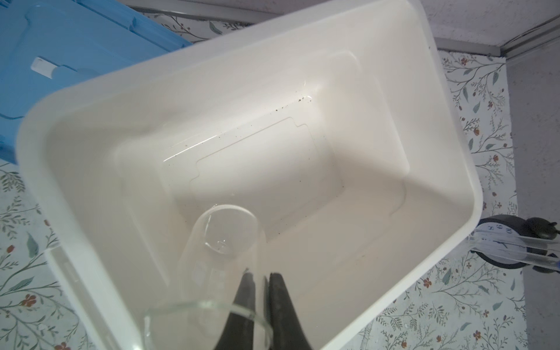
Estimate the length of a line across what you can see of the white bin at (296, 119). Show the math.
True span ~ 35.0 cm
Edges: (51, 266), (462, 134)
Apparent span = sqrt((462 - 51)**2 + (266 - 134)**2) = 432 px
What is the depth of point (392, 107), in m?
0.23
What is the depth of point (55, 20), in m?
0.28
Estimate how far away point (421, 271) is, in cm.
17.8
